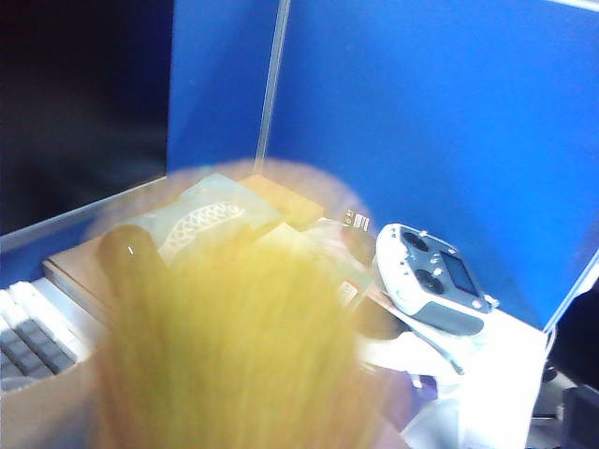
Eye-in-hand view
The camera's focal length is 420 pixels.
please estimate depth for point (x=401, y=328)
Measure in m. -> Point (x=401, y=328) lies at roughly 0.619 meters from the camera.
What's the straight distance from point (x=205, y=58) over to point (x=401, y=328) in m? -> A straight line from point (x=205, y=58) to point (x=401, y=328) would be 0.498 meters long.
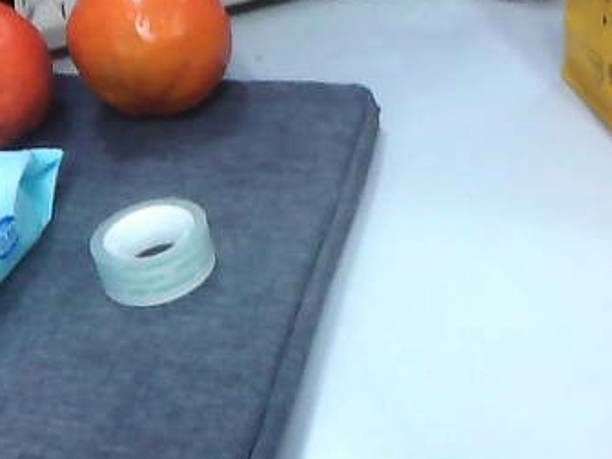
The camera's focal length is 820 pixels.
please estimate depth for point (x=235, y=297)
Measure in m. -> Point (x=235, y=297) lies at roughly 0.322 meters from the camera.
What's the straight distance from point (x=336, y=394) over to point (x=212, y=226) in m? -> A straight line from point (x=336, y=394) to point (x=212, y=226) would be 0.093 meters long.
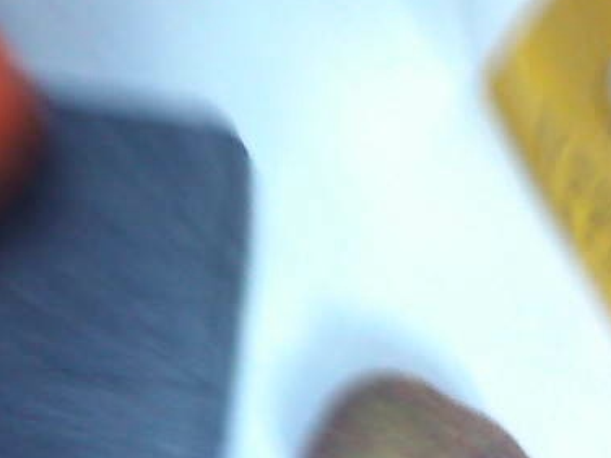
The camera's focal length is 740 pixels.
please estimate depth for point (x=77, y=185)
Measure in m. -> Point (x=77, y=185) lies at roughly 0.245 meters from the camera.
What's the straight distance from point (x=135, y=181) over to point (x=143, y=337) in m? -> A straight line from point (x=135, y=181) to point (x=143, y=337) would be 0.053 meters long.
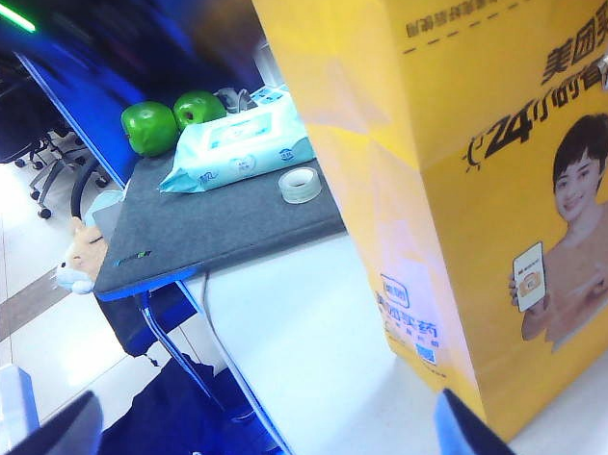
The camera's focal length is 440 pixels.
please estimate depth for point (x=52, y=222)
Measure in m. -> Point (x=52, y=222) lies at roughly 2.587 meters from the camera.
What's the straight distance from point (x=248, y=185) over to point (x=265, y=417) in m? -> A straight line from point (x=248, y=185) to point (x=265, y=417) would be 0.300 meters long.
